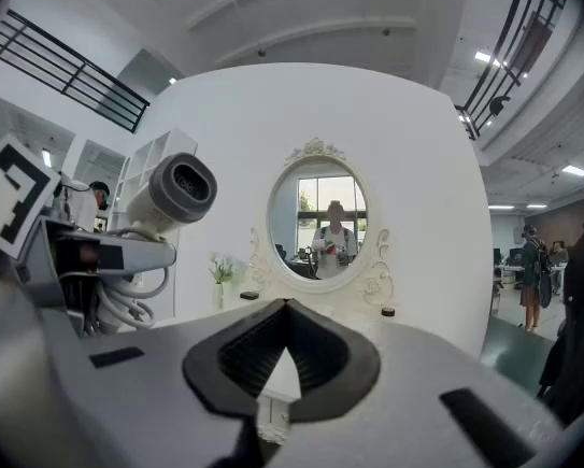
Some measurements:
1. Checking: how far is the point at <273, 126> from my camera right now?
Maybe 33.7 in.
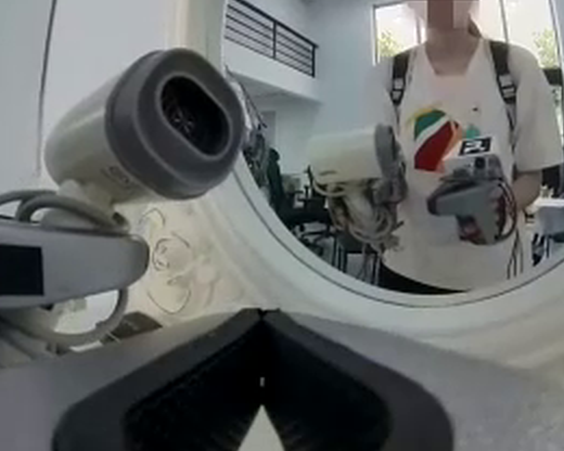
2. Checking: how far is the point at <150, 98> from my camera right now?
Maybe 4.6 in.
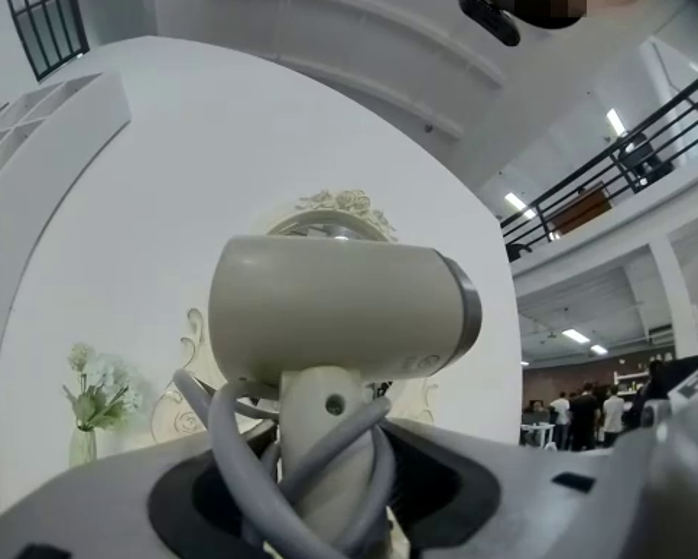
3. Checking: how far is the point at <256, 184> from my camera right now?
Maybe 22.5 in.
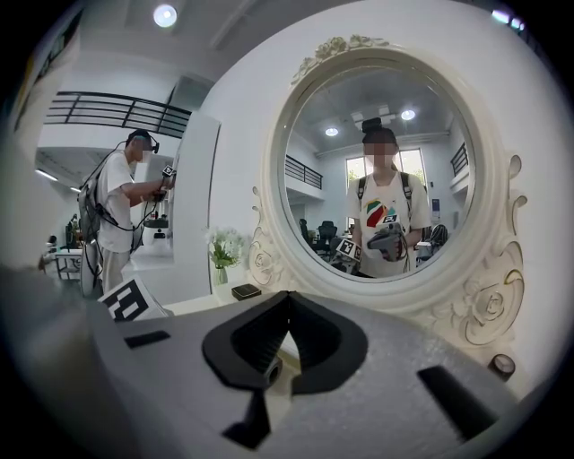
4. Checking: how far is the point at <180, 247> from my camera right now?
Maybe 30.9 in.
